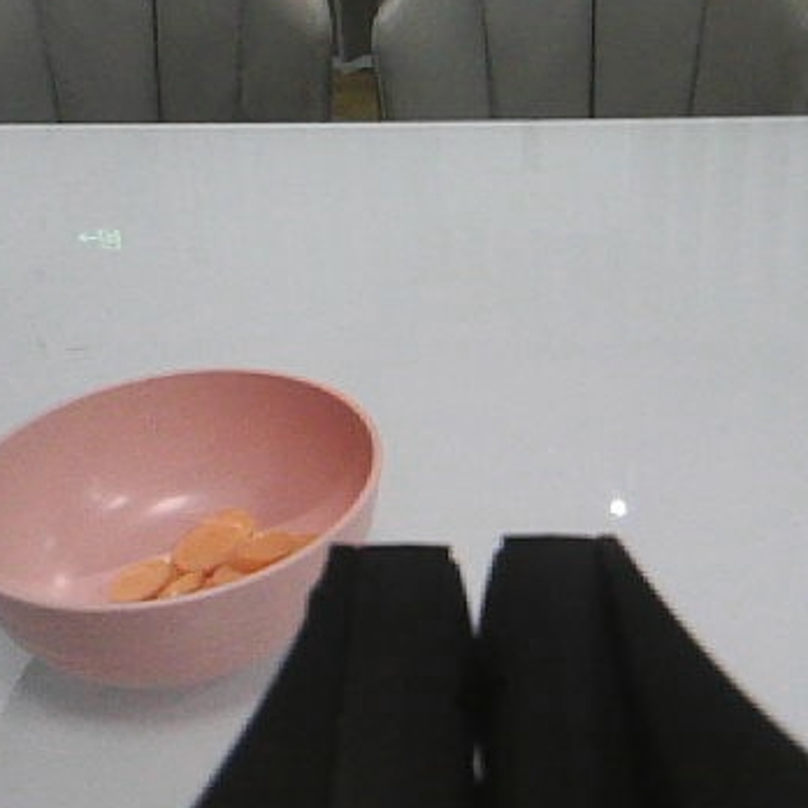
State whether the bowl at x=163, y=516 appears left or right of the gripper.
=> left
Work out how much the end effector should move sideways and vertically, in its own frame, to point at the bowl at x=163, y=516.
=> left by 0.109 m / down by 0.145 m
